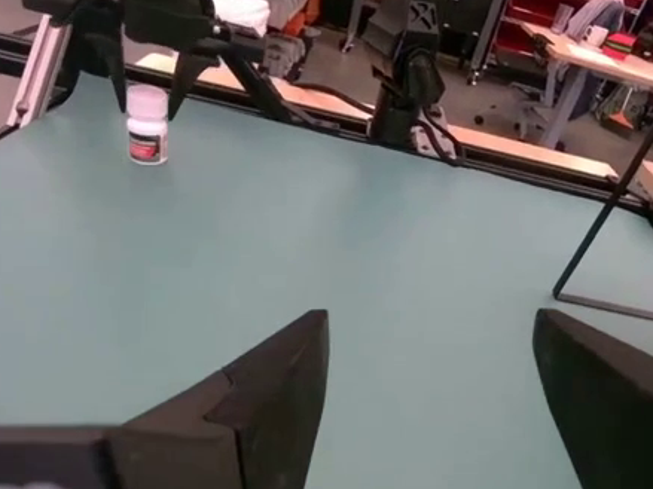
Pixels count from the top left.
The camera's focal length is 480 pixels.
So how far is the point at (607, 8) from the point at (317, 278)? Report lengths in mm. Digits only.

3156

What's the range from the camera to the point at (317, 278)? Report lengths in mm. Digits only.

385

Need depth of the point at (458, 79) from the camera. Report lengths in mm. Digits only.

3929

